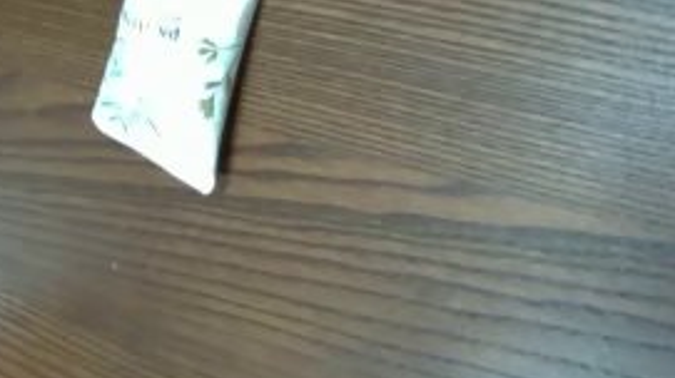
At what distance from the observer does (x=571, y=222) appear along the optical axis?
294 millimetres

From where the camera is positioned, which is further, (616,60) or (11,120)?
(11,120)

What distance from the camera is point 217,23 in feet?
1.079

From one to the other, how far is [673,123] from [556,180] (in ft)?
0.144

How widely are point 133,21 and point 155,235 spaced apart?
10.6 centimetres

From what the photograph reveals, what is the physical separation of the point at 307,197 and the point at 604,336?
0.125 metres

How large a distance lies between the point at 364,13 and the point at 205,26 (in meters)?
0.066

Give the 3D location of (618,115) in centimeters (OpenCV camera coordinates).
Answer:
(9.6, -2.6, 28.2)

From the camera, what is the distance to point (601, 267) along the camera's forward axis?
0.957 feet

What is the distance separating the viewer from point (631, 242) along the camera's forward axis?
11.24 inches

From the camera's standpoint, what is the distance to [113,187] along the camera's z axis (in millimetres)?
395

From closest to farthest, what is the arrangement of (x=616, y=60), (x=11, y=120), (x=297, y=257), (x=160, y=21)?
(x=616, y=60) < (x=160, y=21) < (x=297, y=257) < (x=11, y=120)

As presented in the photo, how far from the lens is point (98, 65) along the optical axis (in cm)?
39.1

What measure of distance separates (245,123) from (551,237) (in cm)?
13.7

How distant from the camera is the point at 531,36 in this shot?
29.1cm

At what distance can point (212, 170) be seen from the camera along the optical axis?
1.161 ft

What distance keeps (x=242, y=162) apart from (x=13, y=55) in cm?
15.6

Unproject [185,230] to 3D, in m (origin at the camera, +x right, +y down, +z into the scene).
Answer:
(-0.071, 0.018, 0.377)

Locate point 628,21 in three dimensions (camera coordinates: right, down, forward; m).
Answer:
(0.099, -0.058, 0.275)

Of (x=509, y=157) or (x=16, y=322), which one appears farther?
(x=16, y=322)

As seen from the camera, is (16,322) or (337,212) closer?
(337,212)

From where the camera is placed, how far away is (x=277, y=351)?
1.182 feet

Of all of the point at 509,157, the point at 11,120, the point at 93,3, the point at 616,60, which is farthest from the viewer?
the point at 11,120
